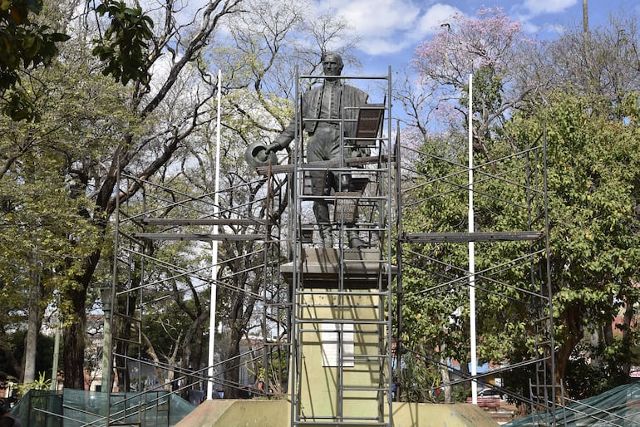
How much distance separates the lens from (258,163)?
11.5m

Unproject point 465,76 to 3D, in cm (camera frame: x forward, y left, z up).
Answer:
(3167, -577, 544)

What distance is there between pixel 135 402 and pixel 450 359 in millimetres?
8984

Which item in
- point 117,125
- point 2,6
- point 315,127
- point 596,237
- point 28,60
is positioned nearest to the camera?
point 2,6

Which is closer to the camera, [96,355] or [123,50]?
[123,50]

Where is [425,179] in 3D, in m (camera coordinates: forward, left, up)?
(24.39, -3.20, 1.05)

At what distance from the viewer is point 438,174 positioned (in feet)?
75.9

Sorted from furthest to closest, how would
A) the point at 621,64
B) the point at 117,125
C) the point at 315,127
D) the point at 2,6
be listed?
the point at 621,64 > the point at 117,125 > the point at 315,127 > the point at 2,6

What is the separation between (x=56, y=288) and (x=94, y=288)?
41.0 feet

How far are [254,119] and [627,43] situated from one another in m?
14.9

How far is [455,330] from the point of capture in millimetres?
22031

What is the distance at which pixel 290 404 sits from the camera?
1023 cm

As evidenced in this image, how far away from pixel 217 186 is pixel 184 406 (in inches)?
219

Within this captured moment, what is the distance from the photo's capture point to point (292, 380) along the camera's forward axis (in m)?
9.52

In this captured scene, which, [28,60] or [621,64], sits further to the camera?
[621,64]

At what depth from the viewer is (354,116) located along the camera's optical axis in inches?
442

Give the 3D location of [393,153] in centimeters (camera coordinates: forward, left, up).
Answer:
(1555, -143, 117)

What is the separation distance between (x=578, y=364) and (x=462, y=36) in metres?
14.2

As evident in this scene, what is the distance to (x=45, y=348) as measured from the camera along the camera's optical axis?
46844mm

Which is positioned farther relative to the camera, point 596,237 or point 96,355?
point 96,355

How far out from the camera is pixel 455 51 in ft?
106

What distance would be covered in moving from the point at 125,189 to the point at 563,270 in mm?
19246

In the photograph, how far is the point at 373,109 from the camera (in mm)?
10219
